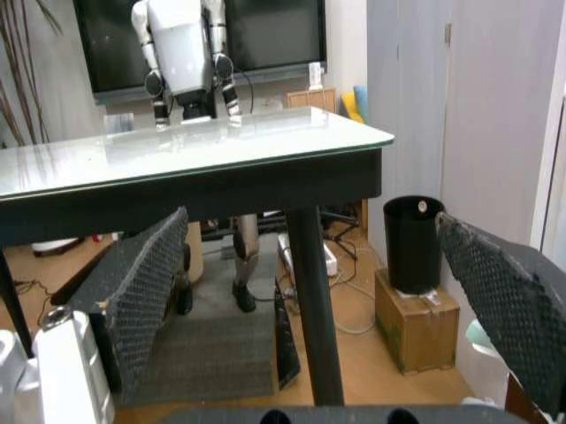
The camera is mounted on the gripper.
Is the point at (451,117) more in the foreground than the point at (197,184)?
no
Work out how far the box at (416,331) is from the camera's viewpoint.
1006 mm
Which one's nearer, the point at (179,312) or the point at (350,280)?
the point at (179,312)
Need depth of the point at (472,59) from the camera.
861 mm
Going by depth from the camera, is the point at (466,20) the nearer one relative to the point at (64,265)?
yes
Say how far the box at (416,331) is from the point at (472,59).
691 mm
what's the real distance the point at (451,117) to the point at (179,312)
1268 mm
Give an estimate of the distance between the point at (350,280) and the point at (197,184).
1423 mm
